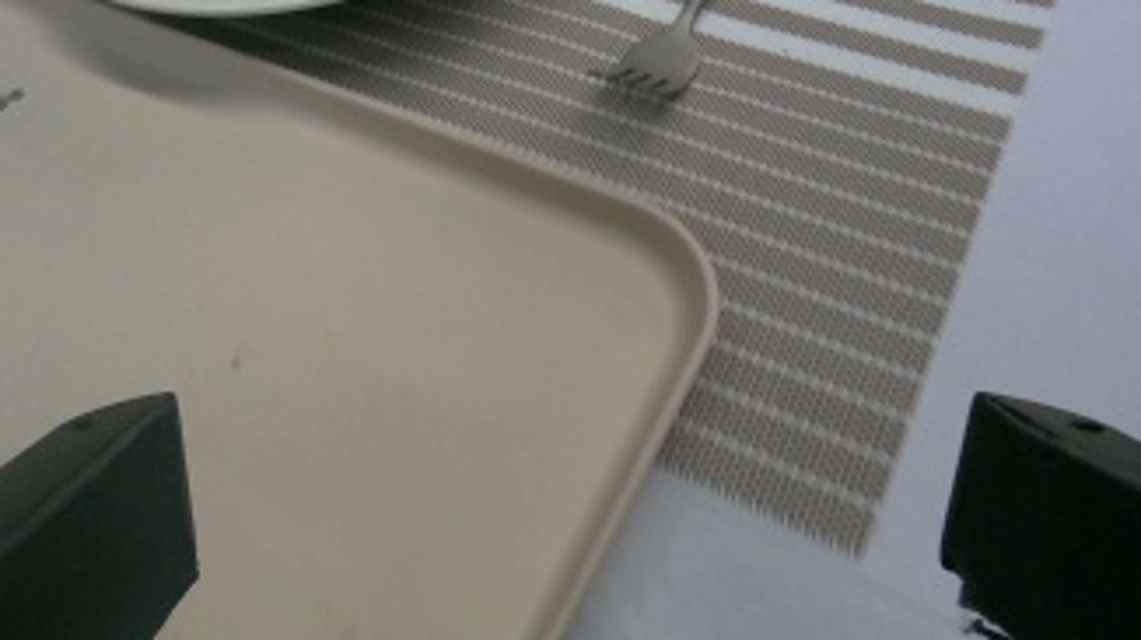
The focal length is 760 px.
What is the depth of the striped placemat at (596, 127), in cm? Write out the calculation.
Physical size ~ 23.8 cm
Edges: (279, 17), (963, 255)
Size in the image = sqrt((963 - 279)**2 + (255 - 17)**2) = 724 px
Distance = focal length * physical size / size in the image = 760 * 23.8 / 724 = 25.0 cm
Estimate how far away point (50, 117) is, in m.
0.255
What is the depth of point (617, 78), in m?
0.248
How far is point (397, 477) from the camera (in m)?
0.184
